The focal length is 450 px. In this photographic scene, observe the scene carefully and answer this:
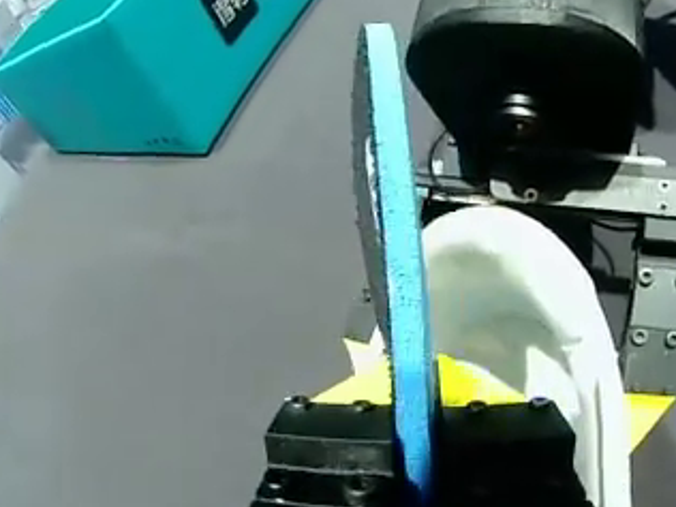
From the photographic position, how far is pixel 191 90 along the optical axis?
318 mm

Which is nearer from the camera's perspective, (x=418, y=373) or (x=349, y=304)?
(x=418, y=373)

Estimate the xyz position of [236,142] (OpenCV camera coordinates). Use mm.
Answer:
(-82, -84, 343)

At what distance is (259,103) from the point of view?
358 millimetres

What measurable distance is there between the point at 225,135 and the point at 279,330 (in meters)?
0.181

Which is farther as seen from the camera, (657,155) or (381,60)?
(657,155)

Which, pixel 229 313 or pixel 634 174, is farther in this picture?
pixel 229 313

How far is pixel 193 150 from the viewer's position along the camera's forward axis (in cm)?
34.6

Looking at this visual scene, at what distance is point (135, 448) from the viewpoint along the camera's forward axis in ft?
0.803

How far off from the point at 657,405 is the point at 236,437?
19.7 centimetres

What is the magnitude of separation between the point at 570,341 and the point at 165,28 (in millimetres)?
315

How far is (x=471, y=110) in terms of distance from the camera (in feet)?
0.400

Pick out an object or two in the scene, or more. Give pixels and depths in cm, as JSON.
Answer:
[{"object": "blue insole", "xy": [388, 238], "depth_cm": 8.3}]

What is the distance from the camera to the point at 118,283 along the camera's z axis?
1.045ft

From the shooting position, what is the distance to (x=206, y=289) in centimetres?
28.1

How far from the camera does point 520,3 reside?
0.275 feet

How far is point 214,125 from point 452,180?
0.246 meters

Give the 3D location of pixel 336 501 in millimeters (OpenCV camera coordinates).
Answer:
(-2, 45, 73)
